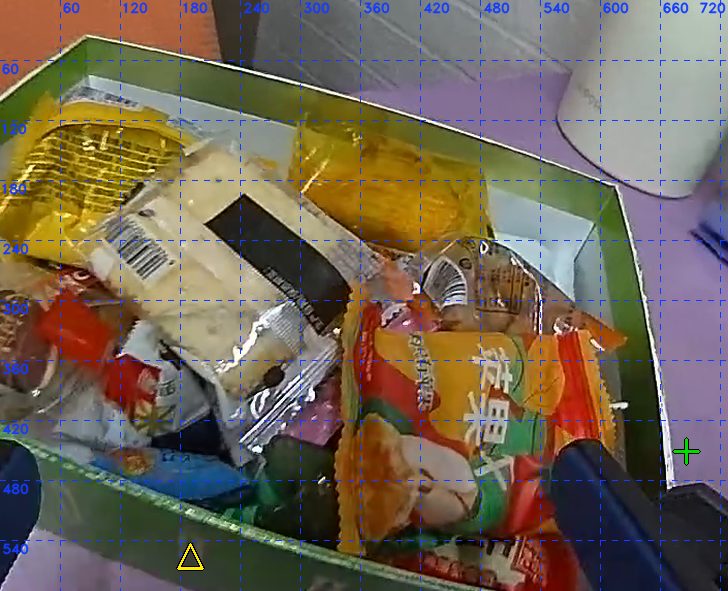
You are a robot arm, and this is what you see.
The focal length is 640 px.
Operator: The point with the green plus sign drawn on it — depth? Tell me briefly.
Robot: 27.3cm, roughly.
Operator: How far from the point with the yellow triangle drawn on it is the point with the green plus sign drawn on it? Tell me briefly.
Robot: Estimated: 23.3cm.
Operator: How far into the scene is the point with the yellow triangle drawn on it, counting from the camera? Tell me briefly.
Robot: 15.7cm or so.
